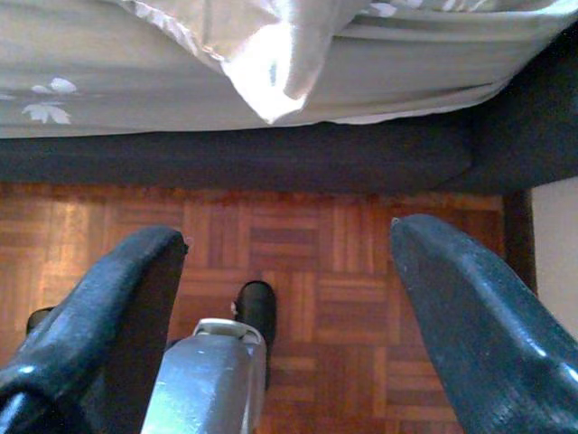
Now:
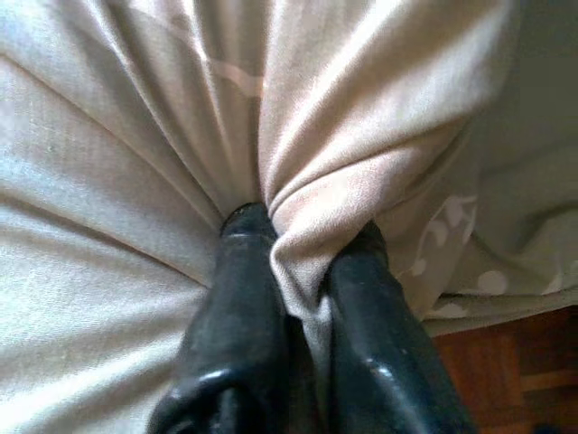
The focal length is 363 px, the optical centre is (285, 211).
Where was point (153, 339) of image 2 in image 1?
out of view
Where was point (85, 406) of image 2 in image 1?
out of view
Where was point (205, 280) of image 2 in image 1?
out of view
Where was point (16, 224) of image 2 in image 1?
out of view
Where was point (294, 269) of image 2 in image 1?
out of view
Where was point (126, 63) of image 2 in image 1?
out of view
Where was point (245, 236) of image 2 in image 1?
out of view
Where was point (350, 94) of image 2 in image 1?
out of view
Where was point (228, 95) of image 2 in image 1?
out of view
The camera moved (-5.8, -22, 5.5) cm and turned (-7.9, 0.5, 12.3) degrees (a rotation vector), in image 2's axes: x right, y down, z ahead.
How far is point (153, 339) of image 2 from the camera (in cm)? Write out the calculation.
In image 1: out of view, so can't triangulate
Depth by eye ≈ 8.2 cm
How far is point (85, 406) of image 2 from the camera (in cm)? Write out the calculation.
In image 1: out of view, so can't triangulate
Depth by eye ≈ 7.9 cm
